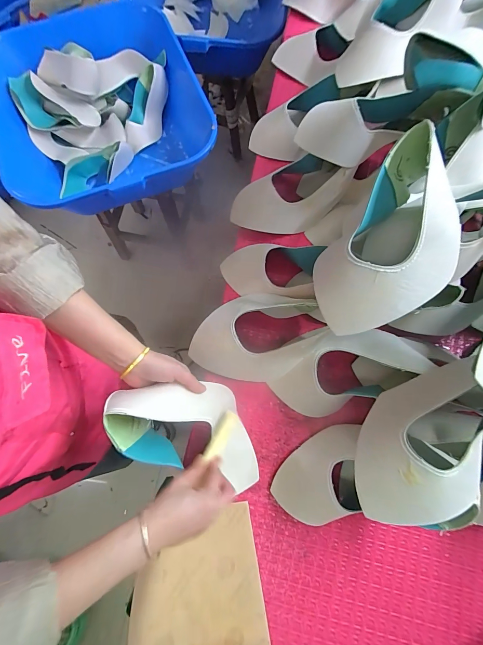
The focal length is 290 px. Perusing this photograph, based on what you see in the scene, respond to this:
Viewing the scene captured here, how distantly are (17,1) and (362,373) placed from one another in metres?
2.10

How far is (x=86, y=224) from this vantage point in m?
1.45

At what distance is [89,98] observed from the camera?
0.85 meters

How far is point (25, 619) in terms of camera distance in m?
0.24

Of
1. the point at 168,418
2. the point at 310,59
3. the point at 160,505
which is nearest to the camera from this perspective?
the point at 160,505

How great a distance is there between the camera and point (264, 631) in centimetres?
40.5

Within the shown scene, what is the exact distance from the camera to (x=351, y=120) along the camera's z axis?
426 millimetres

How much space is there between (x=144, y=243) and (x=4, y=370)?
1.11 m

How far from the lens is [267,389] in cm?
48.6

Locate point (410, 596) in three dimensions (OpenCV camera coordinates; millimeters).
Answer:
(242, 391, 420)

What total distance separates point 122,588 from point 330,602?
1.16m

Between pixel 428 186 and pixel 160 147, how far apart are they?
0.85m

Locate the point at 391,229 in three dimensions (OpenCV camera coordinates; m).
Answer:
(0.199, -0.123, 0.388)

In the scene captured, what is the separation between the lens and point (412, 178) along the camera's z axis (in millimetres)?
393

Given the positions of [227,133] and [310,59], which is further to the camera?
[227,133]

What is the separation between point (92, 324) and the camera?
0.35m

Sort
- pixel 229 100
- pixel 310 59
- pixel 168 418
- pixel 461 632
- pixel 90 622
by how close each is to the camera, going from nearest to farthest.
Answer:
pixel 168 418 < pixel 461 632 < pixel 310 59 < pixel 90 622 < pixel 229 100

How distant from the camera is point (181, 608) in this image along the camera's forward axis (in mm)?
410

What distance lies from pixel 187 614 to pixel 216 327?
0.40 meters

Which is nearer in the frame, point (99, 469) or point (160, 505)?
point (160, 505)

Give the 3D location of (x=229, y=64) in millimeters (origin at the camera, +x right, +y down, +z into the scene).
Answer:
(-39, -861, 981)

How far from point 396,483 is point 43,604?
356 mm
